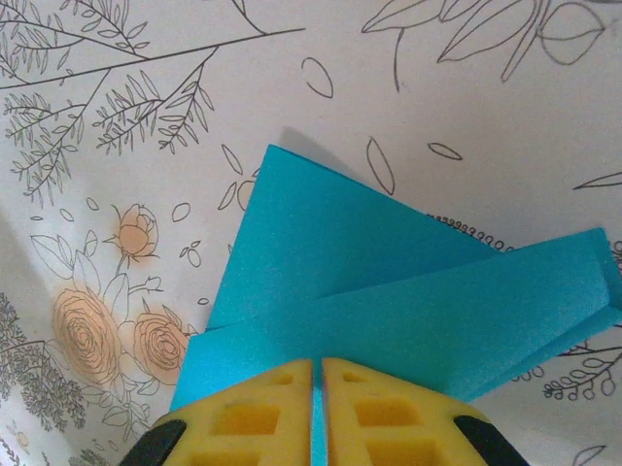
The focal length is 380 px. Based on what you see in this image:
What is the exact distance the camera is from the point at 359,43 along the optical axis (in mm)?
80

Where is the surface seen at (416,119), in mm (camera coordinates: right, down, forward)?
(21, -23, 78)

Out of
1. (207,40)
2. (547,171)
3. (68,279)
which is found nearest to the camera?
(547,171)

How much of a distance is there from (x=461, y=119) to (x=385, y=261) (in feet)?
0.11

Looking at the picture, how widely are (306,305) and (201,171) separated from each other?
0.05m

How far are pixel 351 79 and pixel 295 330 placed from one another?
2.46 inches

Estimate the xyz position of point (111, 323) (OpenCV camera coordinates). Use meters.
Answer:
(-0.073, 0.033, 0.136)

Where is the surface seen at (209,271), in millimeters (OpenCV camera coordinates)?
(-31, 11, 111)

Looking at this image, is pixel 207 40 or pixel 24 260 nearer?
pixel 207 40

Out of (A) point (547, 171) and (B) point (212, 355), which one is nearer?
(A) point (547, 171)

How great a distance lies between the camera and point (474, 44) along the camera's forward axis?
71 mm

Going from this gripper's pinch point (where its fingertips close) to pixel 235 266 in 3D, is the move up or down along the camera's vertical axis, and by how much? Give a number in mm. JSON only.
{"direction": "up", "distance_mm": 26}

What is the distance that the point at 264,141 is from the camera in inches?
3.73

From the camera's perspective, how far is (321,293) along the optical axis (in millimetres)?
94

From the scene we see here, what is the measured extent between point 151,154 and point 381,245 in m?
0.07

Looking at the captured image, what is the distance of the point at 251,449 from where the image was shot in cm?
5.8

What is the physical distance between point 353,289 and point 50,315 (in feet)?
0.44

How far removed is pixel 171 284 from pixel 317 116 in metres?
0.07

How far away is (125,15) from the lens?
105mm

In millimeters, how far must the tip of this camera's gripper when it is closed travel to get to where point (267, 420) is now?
24

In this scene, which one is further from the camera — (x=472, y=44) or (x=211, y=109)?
(x=211, y=109)

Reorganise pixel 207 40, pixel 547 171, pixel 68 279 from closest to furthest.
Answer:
pixel 547 171 < pixel 207 40 < pixel 68 279

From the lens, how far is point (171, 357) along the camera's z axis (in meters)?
0.13

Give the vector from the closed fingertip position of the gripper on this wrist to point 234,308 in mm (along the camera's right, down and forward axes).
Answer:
(-24, -14, 15)

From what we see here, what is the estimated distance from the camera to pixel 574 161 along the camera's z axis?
68 millimetres

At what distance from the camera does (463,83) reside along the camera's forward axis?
0.07 metres

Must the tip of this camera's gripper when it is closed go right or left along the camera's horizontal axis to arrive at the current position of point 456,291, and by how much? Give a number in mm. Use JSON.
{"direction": "right", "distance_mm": 29}
